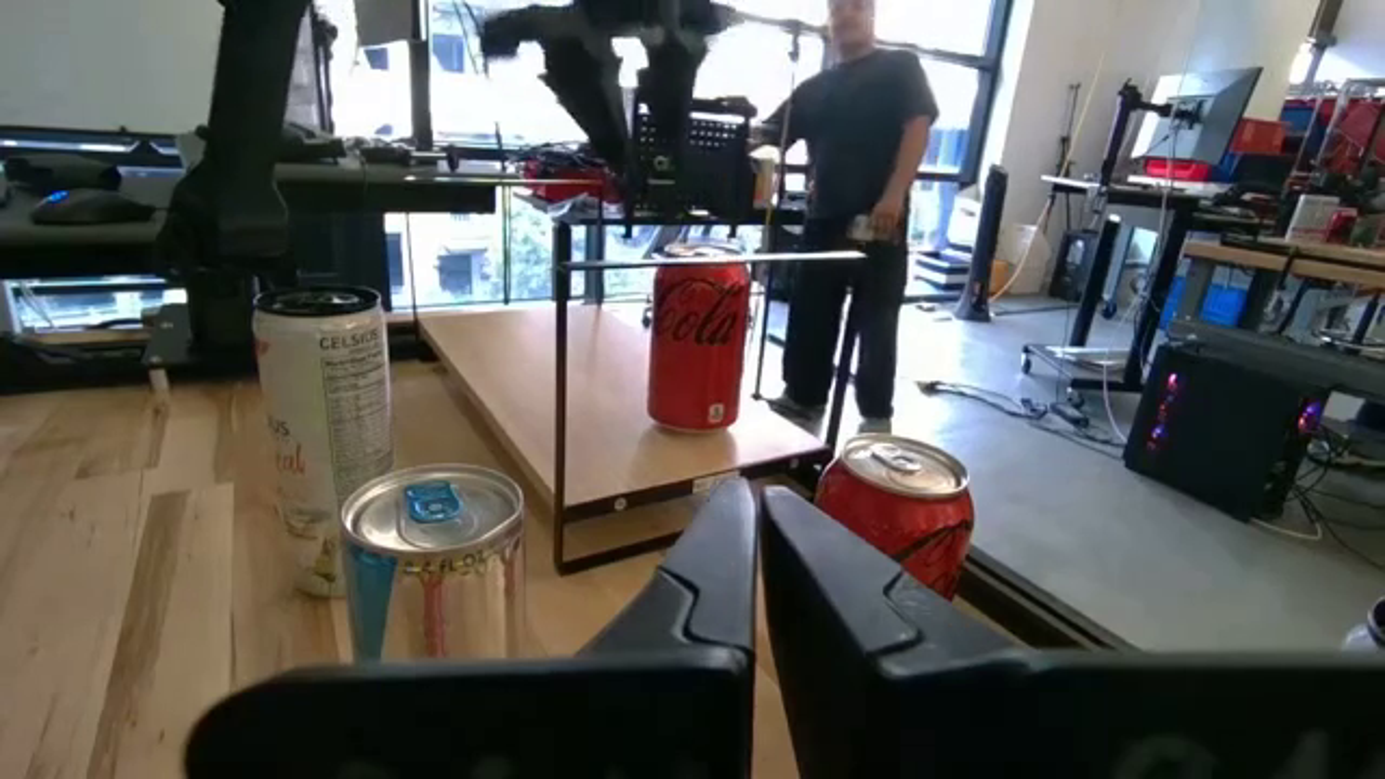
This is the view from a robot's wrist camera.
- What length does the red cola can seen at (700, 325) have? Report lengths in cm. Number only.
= 11.5
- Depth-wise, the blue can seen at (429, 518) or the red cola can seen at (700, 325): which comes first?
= blue can
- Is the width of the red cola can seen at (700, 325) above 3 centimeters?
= Yep
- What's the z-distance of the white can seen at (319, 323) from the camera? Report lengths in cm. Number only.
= 31.2
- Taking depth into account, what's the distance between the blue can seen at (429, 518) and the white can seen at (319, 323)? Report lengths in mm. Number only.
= 156
